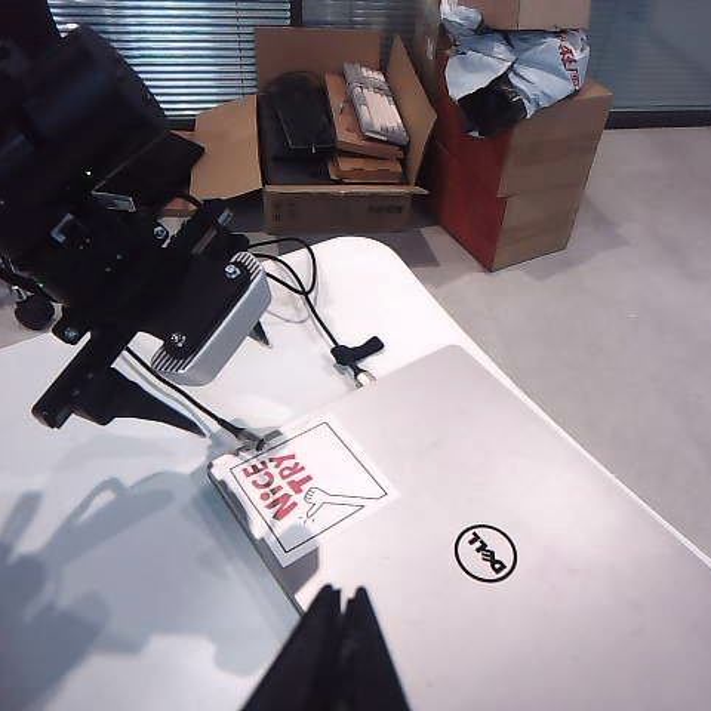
State the distance between the gripper fingertips and the laptop at column 528, row 588. No need to be exact. Write numbers in words. -> Thirty-five centimetres
Determine the left-right offset of the white sticker at column 310, row 485 from the fingertips. No need to be exact. Write numbers in words. -> Six centimetres to the left
How much further along its pointing direction must the tool tip go to reach the level of the white sticker at column 310, row 485? No need to be exact. Write numbers in words. -> Twenty-eight centimetres
